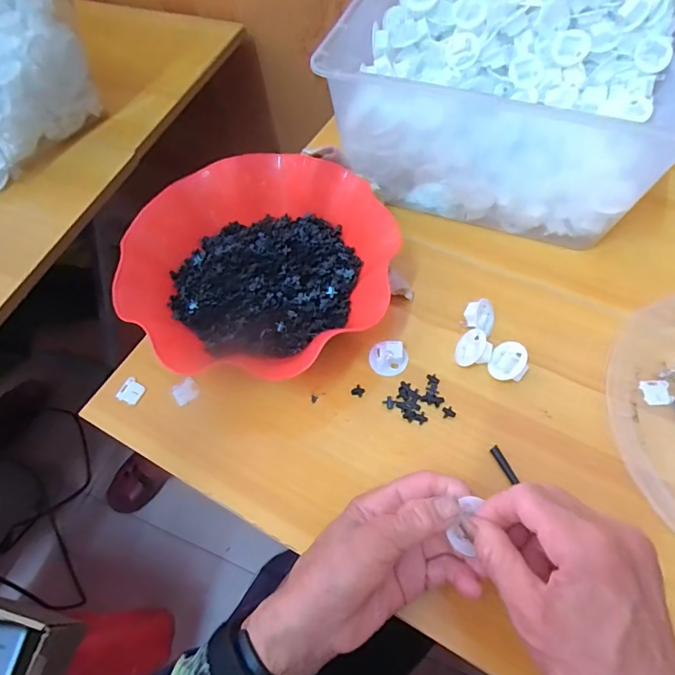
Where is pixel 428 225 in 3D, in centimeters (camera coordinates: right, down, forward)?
(8.9, -10.9, 44.8)

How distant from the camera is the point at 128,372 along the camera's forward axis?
0.38 meters

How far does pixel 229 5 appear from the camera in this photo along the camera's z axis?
2.039 ft

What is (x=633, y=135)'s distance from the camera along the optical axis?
1.333 ft

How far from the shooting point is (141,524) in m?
0.75

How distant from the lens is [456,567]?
0.915 ft

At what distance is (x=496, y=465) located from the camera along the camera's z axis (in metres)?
0.34

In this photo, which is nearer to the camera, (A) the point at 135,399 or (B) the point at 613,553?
(B) the point at 613,553

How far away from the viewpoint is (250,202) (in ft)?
1.44

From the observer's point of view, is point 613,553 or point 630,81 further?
point 630,81

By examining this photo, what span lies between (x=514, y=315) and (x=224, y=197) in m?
0.29

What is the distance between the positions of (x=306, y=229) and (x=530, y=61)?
0.856 feet

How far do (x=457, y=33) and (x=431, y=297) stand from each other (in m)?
0.25

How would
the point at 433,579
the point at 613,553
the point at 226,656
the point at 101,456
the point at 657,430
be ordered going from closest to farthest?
the point at 613,553, the point at 226,656, the point at 433,579, the point at 657,430, the point at 101,456

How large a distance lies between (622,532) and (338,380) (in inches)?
8.62

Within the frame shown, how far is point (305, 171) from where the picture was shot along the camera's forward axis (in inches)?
16.33

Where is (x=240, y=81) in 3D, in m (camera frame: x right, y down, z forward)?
(-0.144, -0.377, 0.674)

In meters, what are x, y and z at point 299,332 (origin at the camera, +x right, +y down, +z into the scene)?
(-0.032, -0.004, 0.381)

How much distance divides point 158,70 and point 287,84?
0.825 feet

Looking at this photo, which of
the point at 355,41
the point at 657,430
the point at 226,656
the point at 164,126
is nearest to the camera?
the point at 226,656

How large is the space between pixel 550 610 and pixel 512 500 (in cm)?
5.4

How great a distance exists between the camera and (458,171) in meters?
0.41

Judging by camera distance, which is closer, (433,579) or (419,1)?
(433,579)
